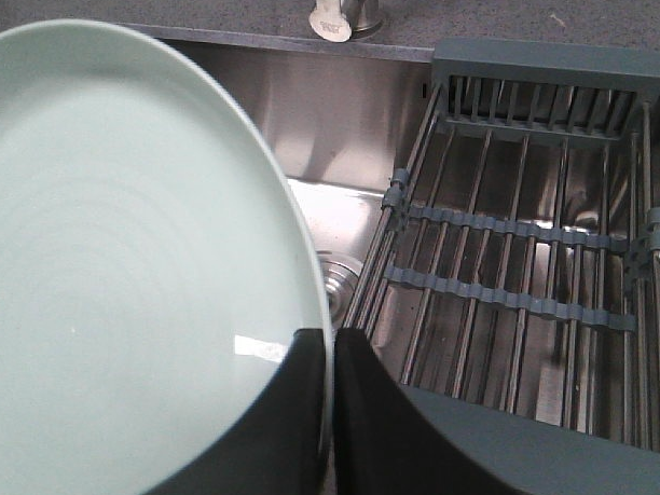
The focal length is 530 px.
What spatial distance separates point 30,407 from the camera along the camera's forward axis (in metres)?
0.17

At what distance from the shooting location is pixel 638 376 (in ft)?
1.07

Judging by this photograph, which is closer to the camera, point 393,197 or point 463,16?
point 393,197

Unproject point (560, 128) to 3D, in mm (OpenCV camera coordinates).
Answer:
(210, -108, 487)

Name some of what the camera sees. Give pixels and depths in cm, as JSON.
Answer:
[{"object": "plate", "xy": [127, 261], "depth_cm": 16.5}]

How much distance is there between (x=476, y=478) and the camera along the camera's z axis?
6.5cm

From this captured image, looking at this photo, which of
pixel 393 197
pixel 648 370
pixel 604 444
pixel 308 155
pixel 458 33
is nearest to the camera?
pixel 604 444

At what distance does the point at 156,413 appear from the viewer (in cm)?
15.7

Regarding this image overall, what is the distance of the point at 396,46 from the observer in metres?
0.50

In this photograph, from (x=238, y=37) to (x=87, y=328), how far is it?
0.47 meters

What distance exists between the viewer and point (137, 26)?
62.7 cm

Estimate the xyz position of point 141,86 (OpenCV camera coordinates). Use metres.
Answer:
(-0.058, -0.049, 0.164)

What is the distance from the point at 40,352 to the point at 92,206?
0.159 ft

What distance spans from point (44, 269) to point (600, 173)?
46.8 cm

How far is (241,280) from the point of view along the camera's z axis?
0.506 ft

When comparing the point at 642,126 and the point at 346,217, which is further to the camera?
the point at 346,217

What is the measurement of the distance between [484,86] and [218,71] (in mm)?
288

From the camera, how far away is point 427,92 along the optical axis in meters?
0.52
